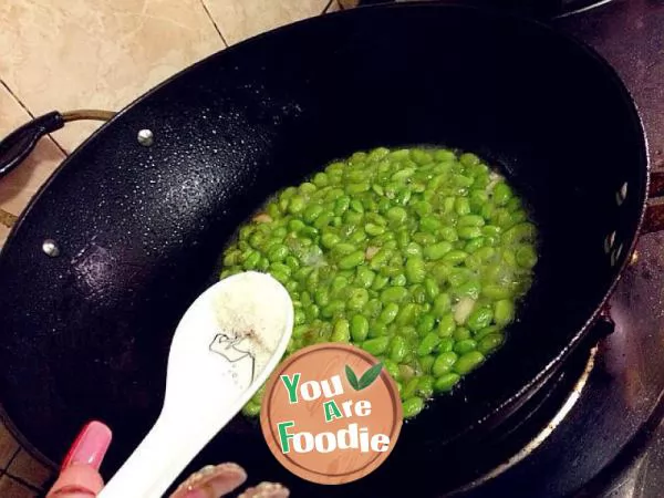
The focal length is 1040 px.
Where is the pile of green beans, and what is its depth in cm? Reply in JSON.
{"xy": [396, 261], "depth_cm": 49.6}
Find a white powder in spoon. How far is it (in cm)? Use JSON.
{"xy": [250, 319], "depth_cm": 48.0}
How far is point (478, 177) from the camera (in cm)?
52.2
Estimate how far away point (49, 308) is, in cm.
48.4
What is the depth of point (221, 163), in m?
0.55
